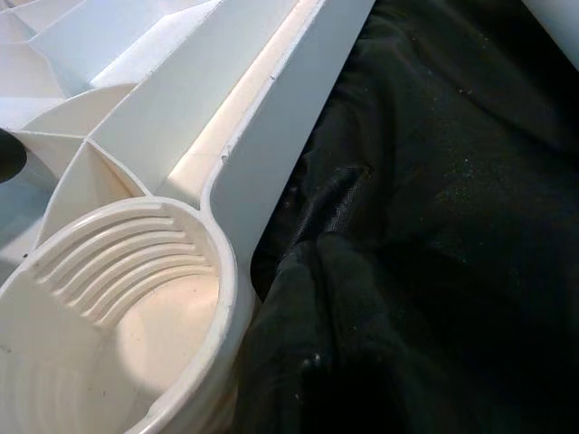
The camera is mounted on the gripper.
Which is the more distant of the spot at pixel column 365, row 94 and the spot at pixel column 424, row 167? -> The spot at pixel column 365, row 94.
camera to the spot at pixel column 346, row 212 distance pls -> About 4.6 inches.
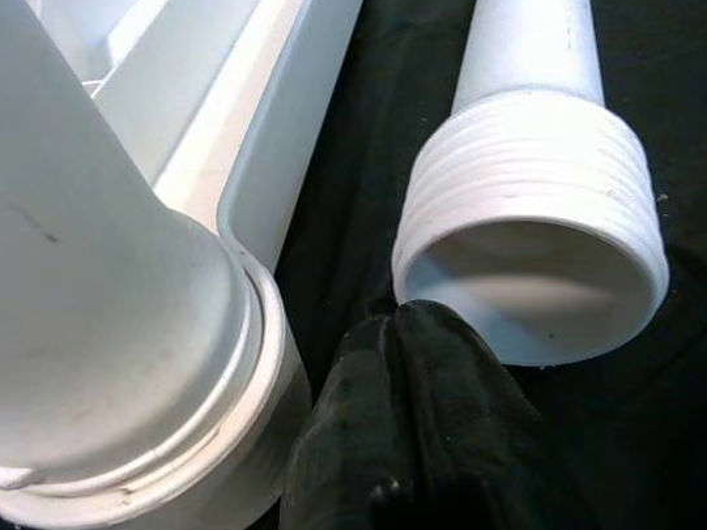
Which is the more distant of the spot at pixel column 284, row 204 and the spot at pixel column 535, row 127? -> The spot at pixel column 284, row 204.
camera to the spot at pixel column 515, row 415 distance pls -> About 2.4 inches.
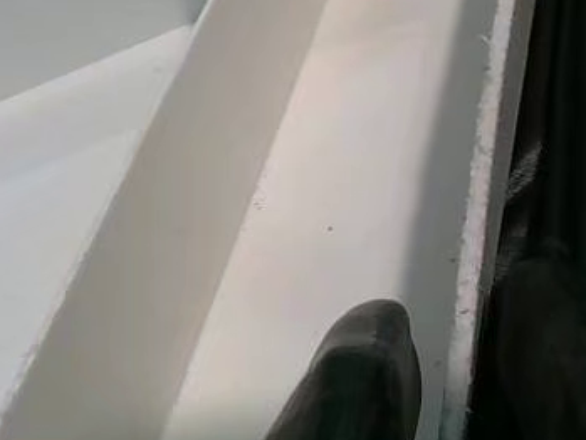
Which is the more distant of the spot at pixel column 160, row 173 and the spot at pixel column 311, row 385? -> The spot at pixel column 160, row 173.
camera to the spot at pixel column 351, row 4 distance pls -> About 8.1 inches.
